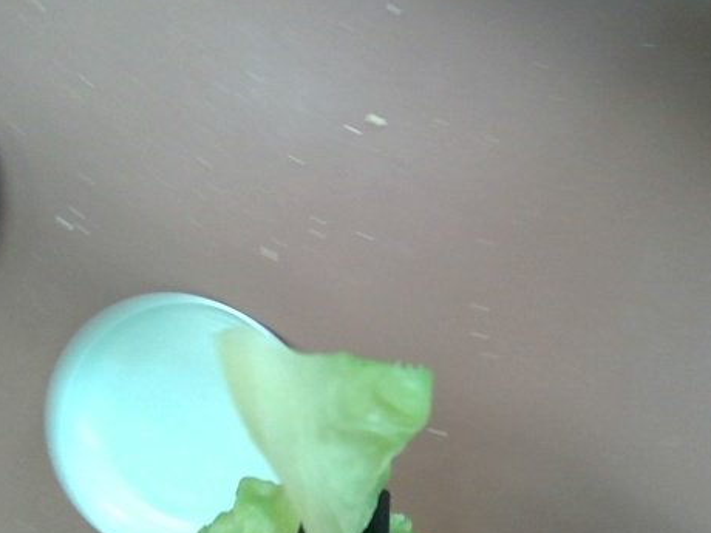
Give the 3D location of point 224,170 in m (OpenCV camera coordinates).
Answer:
(-0.095, -0.069, 0.449)

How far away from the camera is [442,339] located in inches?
16.74

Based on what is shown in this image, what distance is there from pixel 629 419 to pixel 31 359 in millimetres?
452

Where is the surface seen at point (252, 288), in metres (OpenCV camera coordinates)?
(-0.075, 0.016, 0.447)

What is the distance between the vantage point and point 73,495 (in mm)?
443

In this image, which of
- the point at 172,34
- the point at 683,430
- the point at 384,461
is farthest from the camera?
the point at 172,34

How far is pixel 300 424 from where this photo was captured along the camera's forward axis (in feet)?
0.492

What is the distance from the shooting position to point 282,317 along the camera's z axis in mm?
443

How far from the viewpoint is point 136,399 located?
45.5 cm

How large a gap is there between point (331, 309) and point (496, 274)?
12.2cm

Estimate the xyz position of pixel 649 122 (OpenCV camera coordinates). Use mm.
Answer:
(201, -98, 403)

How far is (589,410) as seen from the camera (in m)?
0.409

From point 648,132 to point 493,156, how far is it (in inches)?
4.17

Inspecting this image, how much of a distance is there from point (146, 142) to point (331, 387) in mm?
359

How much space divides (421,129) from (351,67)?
0.066m

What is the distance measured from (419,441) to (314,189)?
7.80 inches

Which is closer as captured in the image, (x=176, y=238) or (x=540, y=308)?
(x=540, y=308)

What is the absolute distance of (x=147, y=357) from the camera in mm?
452

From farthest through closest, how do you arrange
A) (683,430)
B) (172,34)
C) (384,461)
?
(172,34), (683,430), (384,461)

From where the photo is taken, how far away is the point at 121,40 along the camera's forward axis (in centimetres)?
46.0

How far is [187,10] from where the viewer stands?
45.2 centimetres

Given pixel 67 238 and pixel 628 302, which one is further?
pixel 67 238

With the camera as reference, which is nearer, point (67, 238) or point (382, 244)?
point (382, 244)
